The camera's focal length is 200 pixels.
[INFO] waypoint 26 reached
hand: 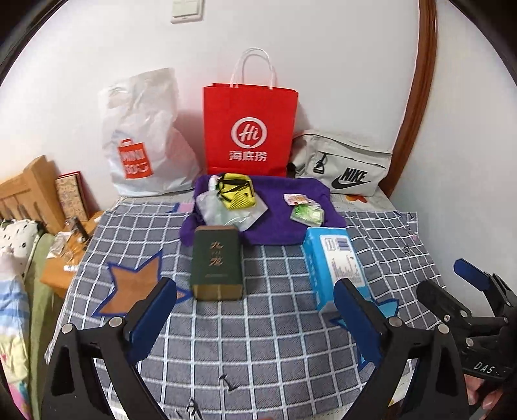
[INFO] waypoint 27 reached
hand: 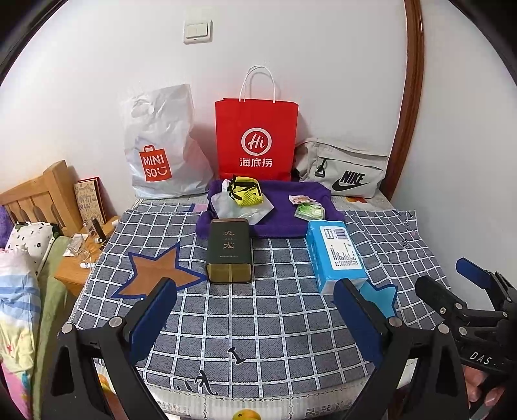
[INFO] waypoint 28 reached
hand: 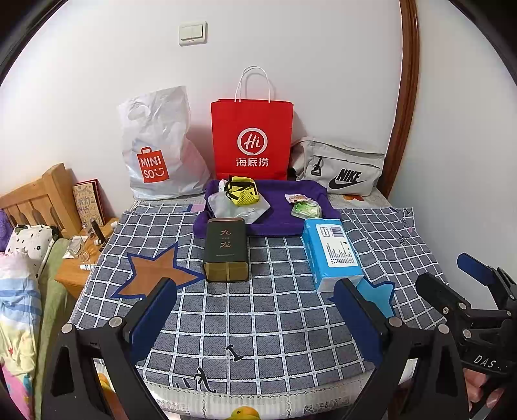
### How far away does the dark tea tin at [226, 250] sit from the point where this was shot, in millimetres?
roughly 344 millimeters

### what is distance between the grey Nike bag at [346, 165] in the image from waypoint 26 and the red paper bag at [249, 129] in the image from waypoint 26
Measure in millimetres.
roughly 291 millimeters

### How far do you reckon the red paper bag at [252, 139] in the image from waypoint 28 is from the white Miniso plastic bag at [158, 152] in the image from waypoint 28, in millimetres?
roughly 259 millimeters

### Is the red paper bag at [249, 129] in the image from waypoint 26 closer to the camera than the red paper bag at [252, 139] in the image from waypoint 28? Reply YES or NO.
YES

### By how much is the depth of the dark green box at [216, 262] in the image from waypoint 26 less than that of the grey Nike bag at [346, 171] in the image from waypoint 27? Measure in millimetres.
275 millimeters

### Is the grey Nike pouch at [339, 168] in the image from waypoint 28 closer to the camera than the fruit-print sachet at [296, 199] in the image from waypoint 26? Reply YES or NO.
NO

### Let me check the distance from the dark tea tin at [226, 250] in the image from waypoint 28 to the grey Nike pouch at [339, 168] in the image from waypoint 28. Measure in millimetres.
roughly 454 millimeters

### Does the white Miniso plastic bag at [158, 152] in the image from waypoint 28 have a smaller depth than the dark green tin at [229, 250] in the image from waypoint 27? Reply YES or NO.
NO

